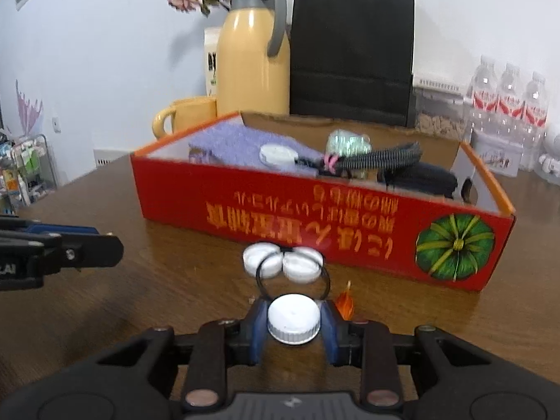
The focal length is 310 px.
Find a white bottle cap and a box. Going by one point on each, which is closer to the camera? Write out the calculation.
White bottle cap: at (255, 254), depth: about 23.4 cm
Box: at (416, 235), depth: about 20.5 cm
Comparison: 20.5 < 23.4
Closer: box
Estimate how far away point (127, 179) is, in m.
0.396
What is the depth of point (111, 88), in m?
0.929
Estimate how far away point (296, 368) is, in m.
0.162
